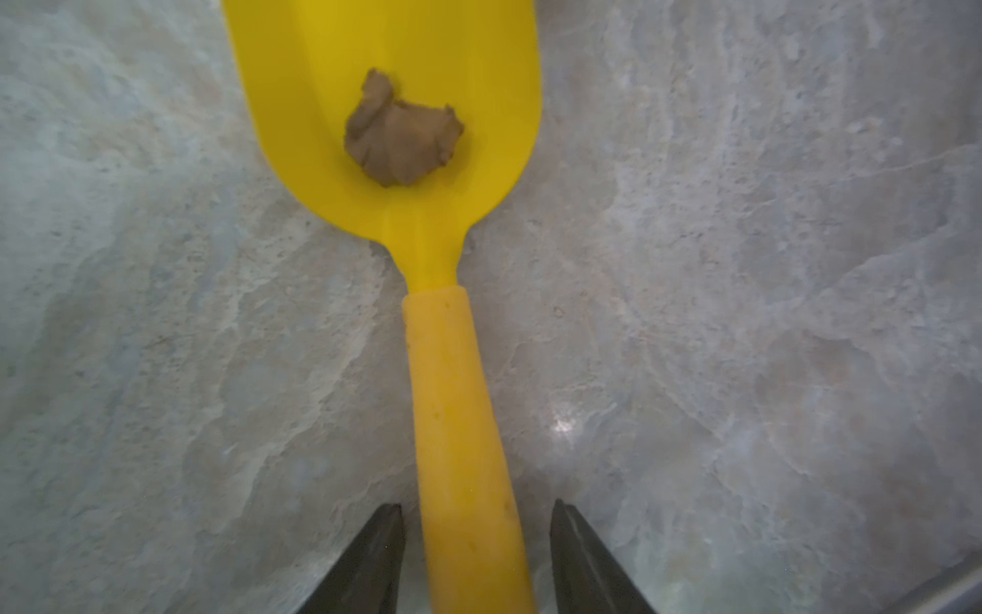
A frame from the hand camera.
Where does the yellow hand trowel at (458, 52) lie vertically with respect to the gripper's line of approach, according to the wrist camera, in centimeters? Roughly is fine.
Approximately 11 cm up.
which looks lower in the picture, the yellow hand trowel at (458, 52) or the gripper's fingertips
The gripper's fingertips are lower in the picture.
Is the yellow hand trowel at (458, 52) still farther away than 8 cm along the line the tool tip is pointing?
No.
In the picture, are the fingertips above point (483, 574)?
Yes.
